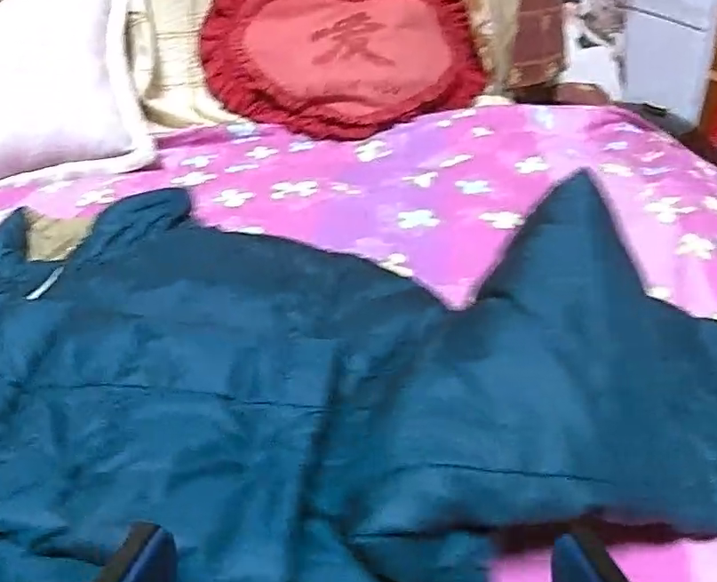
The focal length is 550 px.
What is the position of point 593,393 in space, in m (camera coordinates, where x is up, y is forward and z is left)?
(-0.033, 0.175, -0.082)

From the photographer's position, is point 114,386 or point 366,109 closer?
point 114,386

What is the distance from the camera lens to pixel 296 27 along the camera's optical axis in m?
0.798

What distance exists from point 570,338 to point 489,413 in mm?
46

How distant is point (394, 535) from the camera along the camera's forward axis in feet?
0.548

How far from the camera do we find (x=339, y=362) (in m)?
0.276

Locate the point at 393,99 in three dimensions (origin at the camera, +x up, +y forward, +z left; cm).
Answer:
(29.2, 78.9, -5.1)

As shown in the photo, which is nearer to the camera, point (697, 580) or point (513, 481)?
point (513, 481)

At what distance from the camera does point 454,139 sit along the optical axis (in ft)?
2.286

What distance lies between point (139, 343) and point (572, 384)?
0.687 feet

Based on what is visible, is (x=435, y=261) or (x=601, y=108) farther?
(x=601, y=108)

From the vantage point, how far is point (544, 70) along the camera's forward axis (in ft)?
2.610

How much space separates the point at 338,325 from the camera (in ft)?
1.016

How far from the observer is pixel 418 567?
170 mm

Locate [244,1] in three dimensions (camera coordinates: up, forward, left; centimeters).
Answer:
(49.0, 80.4, 18.4)

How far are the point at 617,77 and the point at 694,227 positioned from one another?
59.8cm

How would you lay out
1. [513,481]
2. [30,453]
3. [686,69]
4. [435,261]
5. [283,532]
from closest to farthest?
[513,481]
[283,532]
[30,453]
[435,261]
[686,69]

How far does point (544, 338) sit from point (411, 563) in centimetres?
9.3

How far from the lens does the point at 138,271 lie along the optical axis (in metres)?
0.346

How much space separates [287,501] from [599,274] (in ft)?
0.519

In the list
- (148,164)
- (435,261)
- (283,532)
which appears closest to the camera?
(283,532)

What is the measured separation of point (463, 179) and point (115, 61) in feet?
1.685

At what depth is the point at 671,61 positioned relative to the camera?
3.053 ft
